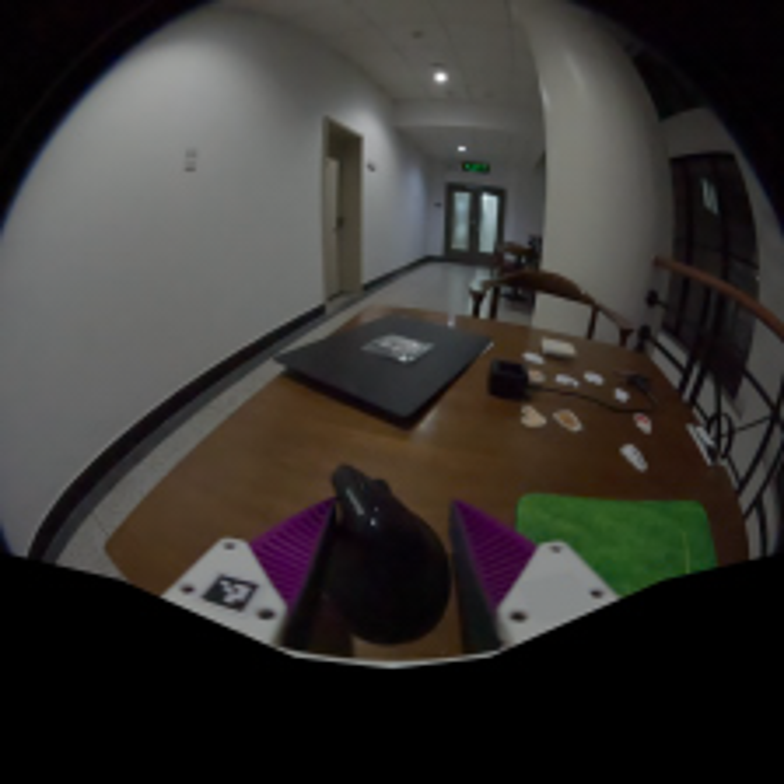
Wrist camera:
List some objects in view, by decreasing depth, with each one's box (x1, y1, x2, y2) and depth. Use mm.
glass double door: [444, 186, 504, 262], 5773 mm
wooden chair: [469, 270, 634, 346], 1106 mm
black laptop: [276, 315, 490, 420], 423 mm
black electronic device: [486, 360, 528, 399], 372 mm
small paper sticker: [522, 406, 546, 427], 349 mm
small paper sticker: [553, 410, 581, 430], 342 mm
small paper sticker: [634, 413, 651, 434], 330 mm
small paper sticker: [620, 444, 648, 472], 278 mm

